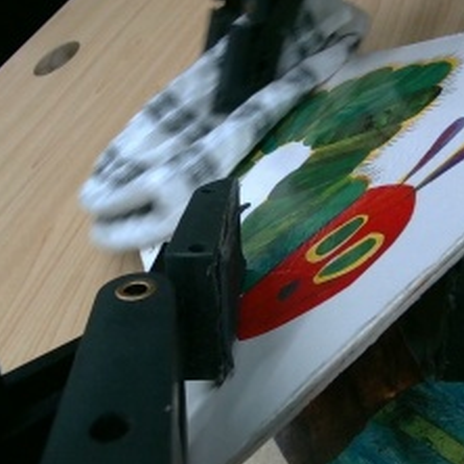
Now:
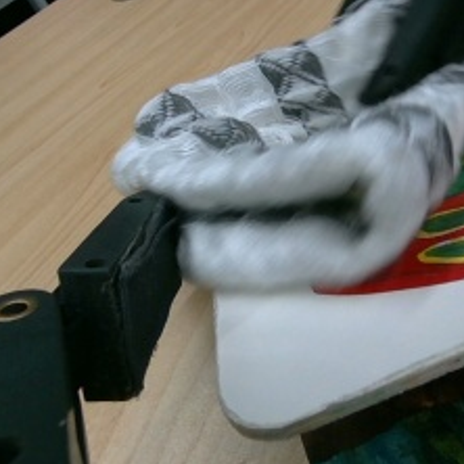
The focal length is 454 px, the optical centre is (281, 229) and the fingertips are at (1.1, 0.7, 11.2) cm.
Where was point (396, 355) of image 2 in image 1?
[297, 374]
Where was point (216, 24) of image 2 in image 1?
[134, 82]
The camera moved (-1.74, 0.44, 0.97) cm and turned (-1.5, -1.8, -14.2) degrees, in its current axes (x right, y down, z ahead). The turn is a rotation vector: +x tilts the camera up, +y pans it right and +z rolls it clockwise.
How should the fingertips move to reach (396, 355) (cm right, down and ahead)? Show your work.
Match in image 1: (297, 374)
Lens distortion: small
Corrected for the turn = (297, 374) rotated by (1.5, 1.8, 14.2) degrees = (277, 362)
Parallax in x = 277 − 396 = -119 px
Pixels from centre = 277 − 281 = -4 px
Depth = (focal length × move right − pixels from centre × move ahead) / parallax = (454 × (-1.74) − (-4) × 0.97) / (-119) = (-789.96 − (-3.88)) / (-119) = -786.08 / (-119) = 6.6 cm
Right of the camera = (x − centre x) × depth / focal length = (396 − 281) × 6.6 / 454 = 1.7 cm
Down from the camera = (y − centre y) × depth / focal length = (355 − 229) × 6.6 / 454 = 1.8 cm
Offset = (right, down, depth) − fingertips = (1.7, 1.8, 6.6) − (1.1, 0.7, 11.2) = (0.6, 1.1, -4.6) cm
Between the fingers? maybe
